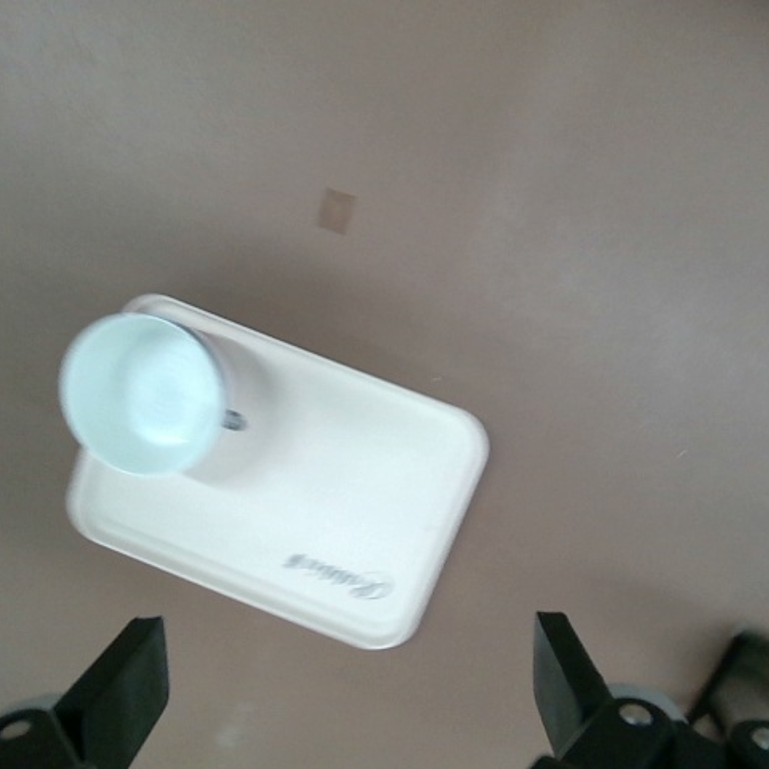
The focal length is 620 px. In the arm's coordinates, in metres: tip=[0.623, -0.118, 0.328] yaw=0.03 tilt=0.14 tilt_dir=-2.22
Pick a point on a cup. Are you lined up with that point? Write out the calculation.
Cup: at (143, 385)
Going straight down, the gripper lands at: (416, 388)
Offset right in the picture ≈ -0.212 m
Offset up in the picture ≈ 0.007 m
Picture right, in the arm's axes = (cos(yaw), sin(yaw)) = (cos(0.03), sin(0.03)) = (1.000, 0.030)
Picture up, in the arm's axes = (-sin(yaw), cos(yaw)) = (-0.030, 1.000)
Move = offset right × picture right + offset up × picture up = -0.212 × (1.000, 0.030) + 0.007 × (-0.030, 1.000) = (-0.212, 0.001) m
New position = tip + move = (0.623, -0.118) + (-0.212, 0.001) = (0.411, -0.117) m
Distance to move = √((-0.212)² + 0.001²) = 0.212 m
Lined up (within 0.02 m)? 0.212 ≥ 0.02, so no
